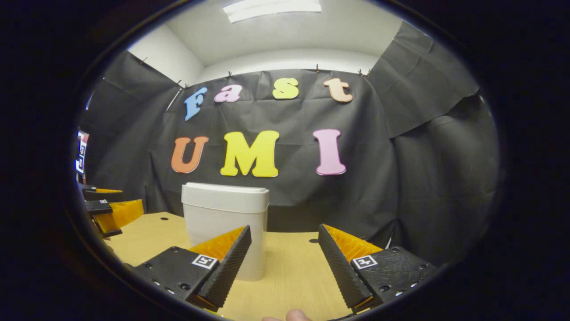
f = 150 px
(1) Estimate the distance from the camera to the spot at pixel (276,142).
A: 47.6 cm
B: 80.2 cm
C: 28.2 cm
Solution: B
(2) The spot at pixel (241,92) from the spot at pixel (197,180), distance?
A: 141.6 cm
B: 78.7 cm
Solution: B
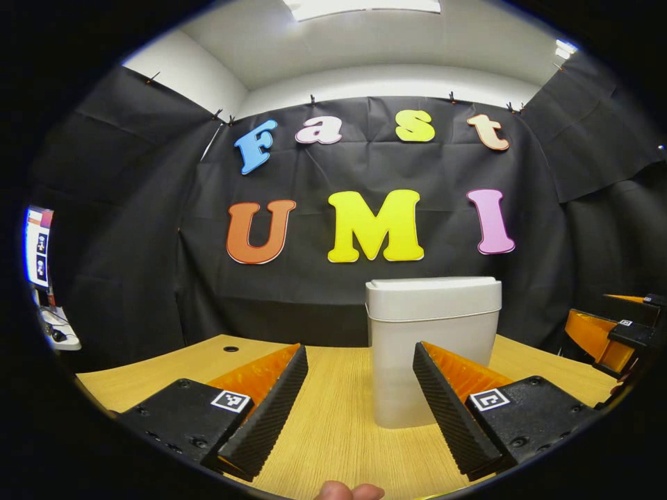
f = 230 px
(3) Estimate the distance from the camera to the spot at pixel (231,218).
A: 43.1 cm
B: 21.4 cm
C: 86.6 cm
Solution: C
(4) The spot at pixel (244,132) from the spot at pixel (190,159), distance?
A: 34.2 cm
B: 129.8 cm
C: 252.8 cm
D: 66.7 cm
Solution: A
